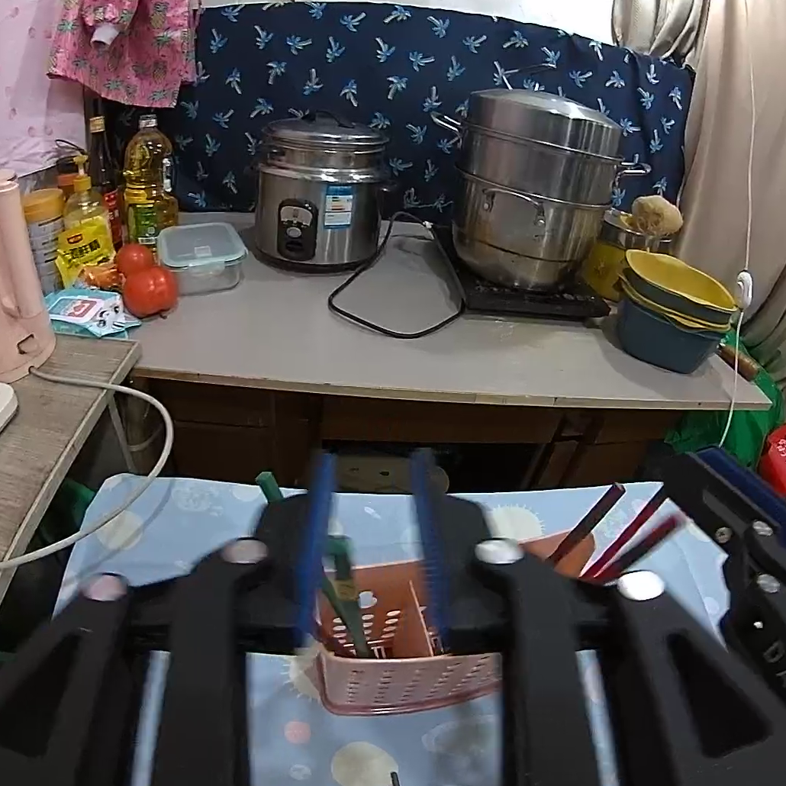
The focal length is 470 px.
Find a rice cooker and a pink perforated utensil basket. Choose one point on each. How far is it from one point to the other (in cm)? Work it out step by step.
Rice cooker: at (322, 200), depth ≈ 76.8 cm
Pink perforated utensil basket: at (410, 681), depth ≈ 23.5 cm
Offset in the image plane ≈ 46.0 cm
Depth offset = 76.8 - 23.5 = 53.3 cm
Straight-line distance = √(offset in the image plane² + depth offset²) = √(46.0² + 53.3²) = 70.4 cm
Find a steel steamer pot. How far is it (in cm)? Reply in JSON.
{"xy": [536, 188], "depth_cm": 67.3}
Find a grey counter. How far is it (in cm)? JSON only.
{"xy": [448, 356], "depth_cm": 66.7}
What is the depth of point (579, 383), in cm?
64.1
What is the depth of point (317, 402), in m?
0.758
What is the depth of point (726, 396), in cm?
64.4
